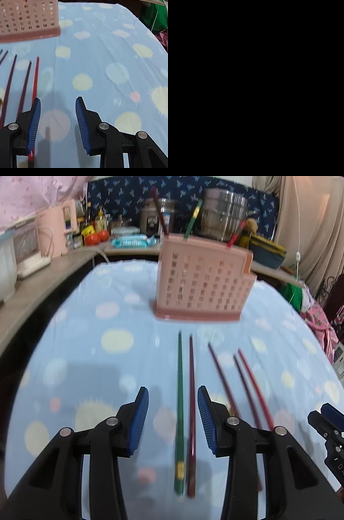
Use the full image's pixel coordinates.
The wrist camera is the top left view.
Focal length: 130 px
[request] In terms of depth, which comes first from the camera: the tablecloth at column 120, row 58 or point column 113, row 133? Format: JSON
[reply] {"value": "point column 113, row 133"}
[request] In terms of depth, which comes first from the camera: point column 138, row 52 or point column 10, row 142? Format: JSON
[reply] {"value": "point column 10, row 142"}
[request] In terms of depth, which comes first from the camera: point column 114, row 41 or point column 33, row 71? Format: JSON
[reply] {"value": "point column 33, row 71"}
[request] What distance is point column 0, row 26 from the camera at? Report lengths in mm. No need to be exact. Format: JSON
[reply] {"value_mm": 259}
